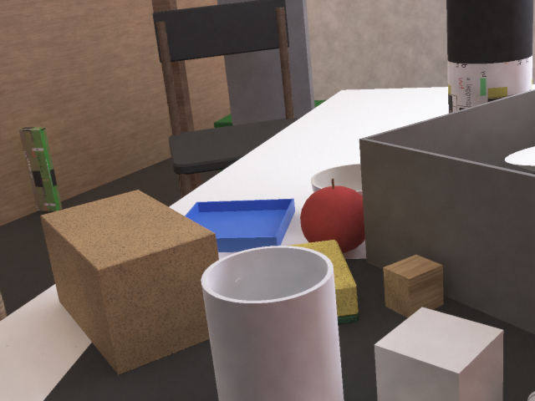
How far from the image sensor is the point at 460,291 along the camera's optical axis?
554mm

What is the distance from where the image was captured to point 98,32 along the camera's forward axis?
10.900ft

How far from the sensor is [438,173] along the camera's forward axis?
539 mm

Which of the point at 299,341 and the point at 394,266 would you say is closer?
the point at 299,341

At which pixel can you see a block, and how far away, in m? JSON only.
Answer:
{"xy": [413, 285], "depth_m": 0.532}

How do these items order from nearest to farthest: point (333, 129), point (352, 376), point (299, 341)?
point (299, 341)
point (352, 376)
point (333, 129)

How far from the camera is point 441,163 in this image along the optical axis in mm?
534

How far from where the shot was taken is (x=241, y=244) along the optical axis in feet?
2.31

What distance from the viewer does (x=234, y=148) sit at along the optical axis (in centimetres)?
199.9

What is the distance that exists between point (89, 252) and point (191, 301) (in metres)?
0.09

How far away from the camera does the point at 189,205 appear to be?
863mm

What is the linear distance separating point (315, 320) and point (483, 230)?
0.20 m

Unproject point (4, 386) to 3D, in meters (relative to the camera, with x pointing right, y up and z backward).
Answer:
(-0.195, -0.138, -0.510)

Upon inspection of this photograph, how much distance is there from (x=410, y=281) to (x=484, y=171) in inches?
3.96

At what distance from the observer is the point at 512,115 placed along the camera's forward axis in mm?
714

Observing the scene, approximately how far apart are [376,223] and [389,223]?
0.67 inches

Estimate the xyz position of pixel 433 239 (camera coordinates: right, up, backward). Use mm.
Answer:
(136, -32, -564)

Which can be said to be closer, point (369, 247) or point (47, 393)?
point (47, 393)

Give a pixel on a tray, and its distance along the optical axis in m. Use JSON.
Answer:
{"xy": [245, 222], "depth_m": 0.777}
